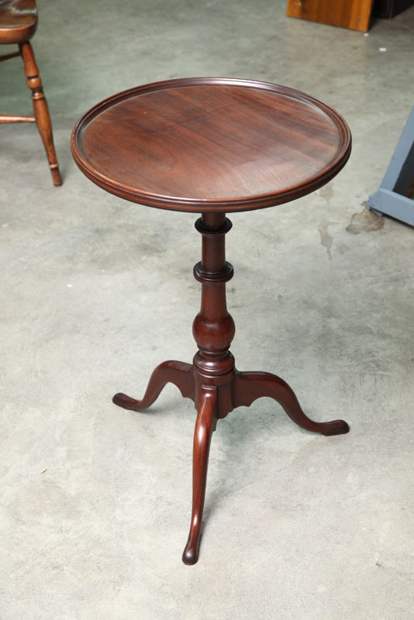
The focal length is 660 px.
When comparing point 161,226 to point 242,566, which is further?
point 161,226

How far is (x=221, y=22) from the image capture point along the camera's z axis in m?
4.63

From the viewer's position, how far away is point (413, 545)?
1.43 meters

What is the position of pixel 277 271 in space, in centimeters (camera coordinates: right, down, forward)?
(24, -13, 229)

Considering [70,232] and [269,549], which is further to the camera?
[70,232]

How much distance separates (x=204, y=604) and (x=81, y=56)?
3.61 m

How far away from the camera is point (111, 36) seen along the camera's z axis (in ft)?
14.6

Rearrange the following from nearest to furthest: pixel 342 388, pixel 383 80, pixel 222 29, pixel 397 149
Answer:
1. pixel 342 388
2. pixel 397 149
3. pixel 383 80
4. pixel 222 29

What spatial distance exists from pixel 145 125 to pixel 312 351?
899mm

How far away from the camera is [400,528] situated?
147 cm

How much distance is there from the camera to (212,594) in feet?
4.47

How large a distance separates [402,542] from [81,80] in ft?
10.4

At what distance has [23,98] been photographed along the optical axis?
11.7 ft

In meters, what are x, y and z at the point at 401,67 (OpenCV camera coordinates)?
(1.12, -1.40, 3.80)

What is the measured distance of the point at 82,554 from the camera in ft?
4.72

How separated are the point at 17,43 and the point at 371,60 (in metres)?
2.29

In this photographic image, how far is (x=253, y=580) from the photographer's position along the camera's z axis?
138 centimetres

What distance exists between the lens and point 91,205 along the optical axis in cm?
270

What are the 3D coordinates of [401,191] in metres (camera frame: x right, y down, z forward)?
(0.76, -0.46, 2.58)

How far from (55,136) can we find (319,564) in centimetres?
244

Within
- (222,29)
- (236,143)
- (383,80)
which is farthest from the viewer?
(222,29)

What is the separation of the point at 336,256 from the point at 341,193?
1.55 feet

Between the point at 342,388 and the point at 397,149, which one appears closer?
the point at 342,388
